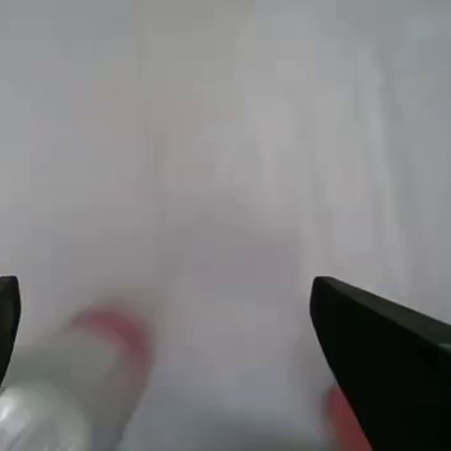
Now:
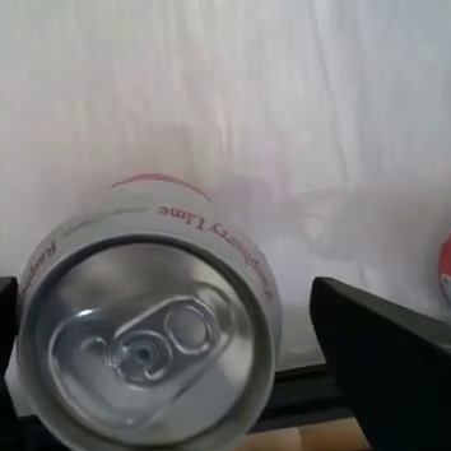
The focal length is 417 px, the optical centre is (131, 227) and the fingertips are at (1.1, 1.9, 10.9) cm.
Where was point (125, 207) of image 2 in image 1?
[48, 368]
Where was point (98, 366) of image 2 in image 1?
out of view
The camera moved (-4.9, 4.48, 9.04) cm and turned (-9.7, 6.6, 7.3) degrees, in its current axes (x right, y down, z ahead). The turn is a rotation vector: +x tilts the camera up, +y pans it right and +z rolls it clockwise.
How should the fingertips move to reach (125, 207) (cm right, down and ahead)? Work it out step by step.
Match in image 1: (48, 368)
Lens distortion: small
Without the rotation = (48, 368) rotated by (9.7, -6.6, -7.3) degrees = (16, 308)
Disparity in x = 16 - 125 = -109 px
Pixels from centre = 16 - 131 = -115 px
Depth = (focal length · move right - pixels from centre · move ahead) / disparity = (417 · (-4.9) - (-115) · 9.04) / (-109) = (-2043.3 - (-1039.6)) / (-109) = -1003.7 / (-109) = 9.2 cm
Right of the camera = (x - centre x) · depth / focal length = (125 - 131) · 9.2 / 417 = -0.1 cm
Down from the camera = (y - centre y) · depth / focal length = (207 - 227) · 9.2 / 417 = -0.4 cm
From the fingertips = (right, down, depth) - fingertips = (-0.1, -0.4, 9.2) - (1.1, 1.9, 10.9) = (-1.2, -2.3, -1.7) cm
Would the fingertips close on that exact spot? no
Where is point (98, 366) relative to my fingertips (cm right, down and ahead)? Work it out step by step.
Match in image 1: out of view, so can't triangulate
Depth by eye ≈ 9.0 cm
Right of the camera = (x - centre x) · depth / focal length = (98 - 131) · 9.0 / 417 = -0.7 cm
Down from the camera = (y - centre y) · depth / focal length = (366 - 227) · 9.0 / 417 = 3.0 cm
From the fingertips = (right, down, depth) - fingertips = (-0.7, 3.0, 9.0) - (1.1, 1.9, 10.9) = (-1.8, 1.1, -1.9) cm
Would the fingertips close on that exact spot? yes
